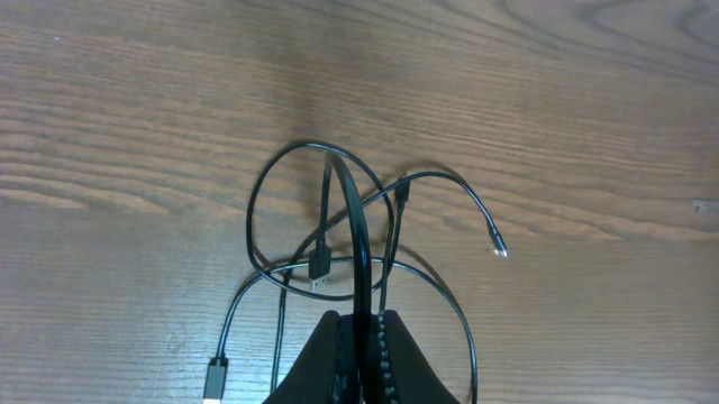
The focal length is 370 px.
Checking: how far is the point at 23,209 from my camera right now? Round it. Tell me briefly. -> Its depth is about 28 cm.
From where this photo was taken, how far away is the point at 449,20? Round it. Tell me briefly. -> I'd estimate 37 cm.
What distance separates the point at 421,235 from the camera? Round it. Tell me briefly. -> Roughly 35 cm from the viewpoint.
